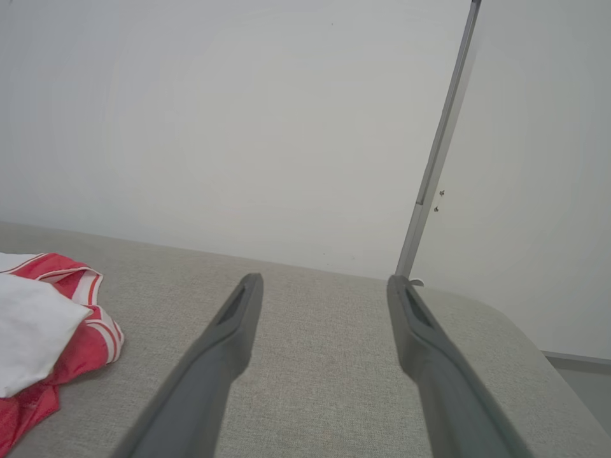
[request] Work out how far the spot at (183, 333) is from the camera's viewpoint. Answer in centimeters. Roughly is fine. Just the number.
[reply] 31
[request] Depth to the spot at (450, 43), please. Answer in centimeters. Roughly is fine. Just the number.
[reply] 52
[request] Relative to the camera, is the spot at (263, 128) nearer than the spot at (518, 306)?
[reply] yes
